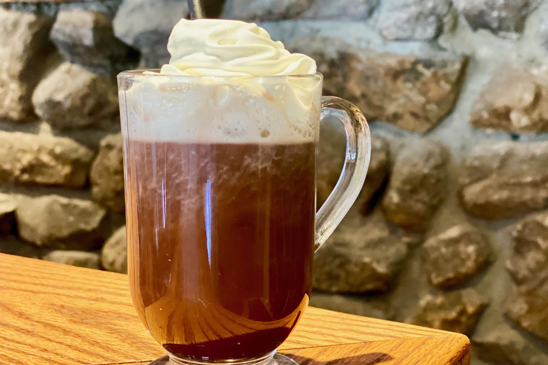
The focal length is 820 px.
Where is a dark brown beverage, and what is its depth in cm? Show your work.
Pixel: (219, 244)
Opposite edges: (219, 143), (221, 359)
Apparent size = sqrt((221 - 219)^2 + (359 - 143)^2) = 216 px
Physical size: about 8.4 cm
Depth = focal length * physical size / apparent size = 820 * 8.4 / 216 = 31.9 cm
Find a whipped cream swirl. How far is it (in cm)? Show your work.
Pixel: (230, 51)
Opposite edges: (167, 43), (314, 62)
Apparent size = sqrt((314 - 167)^2 + (62 - 43)^2) = 148 px
Physical size: about 5.9 cm
Depth = focal length * physical size / apparent size = 820 * 5.9 / 148 = 32.7 cm
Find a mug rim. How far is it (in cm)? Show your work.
Pixel: (213, 76)
Opposite edges: (118, 73), (322, 76)
Apparent size = sqrt((322 - 118)^2 + (76 - 73)^2) = 204 px
Physical size: about 8.0 cm
Depth = focal length * physical size / apparent size = 820 * 8.0 / 204 = 32.2 cm
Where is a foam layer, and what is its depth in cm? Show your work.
Pixel: (223, 109)
Opposite edges: (121, 109), (318, 109)
Apparent size = 318 - 121 = 197 px
Physical size: about 7.4 cm
Depth = focal length * physical size / apparent size = 820 * 7.4 / 197 = 30.8 cm
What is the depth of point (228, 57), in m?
0.320
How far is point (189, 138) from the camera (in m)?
0.308
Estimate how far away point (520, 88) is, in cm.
54.0
